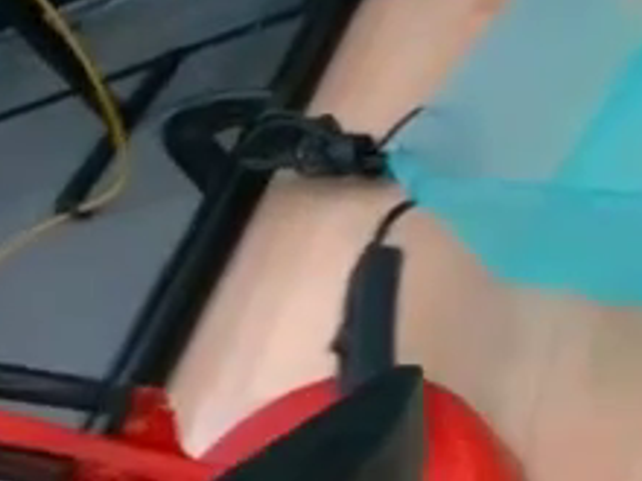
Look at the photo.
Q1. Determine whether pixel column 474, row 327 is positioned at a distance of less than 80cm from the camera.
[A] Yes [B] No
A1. [A]

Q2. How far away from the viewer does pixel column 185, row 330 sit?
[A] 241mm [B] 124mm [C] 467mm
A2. [C]

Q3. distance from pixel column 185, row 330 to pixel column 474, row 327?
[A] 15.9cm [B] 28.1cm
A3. [A]

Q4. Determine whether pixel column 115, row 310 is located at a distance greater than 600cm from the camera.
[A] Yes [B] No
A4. [B]

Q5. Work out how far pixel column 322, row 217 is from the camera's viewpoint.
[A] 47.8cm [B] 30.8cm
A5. [A]

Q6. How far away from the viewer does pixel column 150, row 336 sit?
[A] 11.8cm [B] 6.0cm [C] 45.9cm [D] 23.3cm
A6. [C]

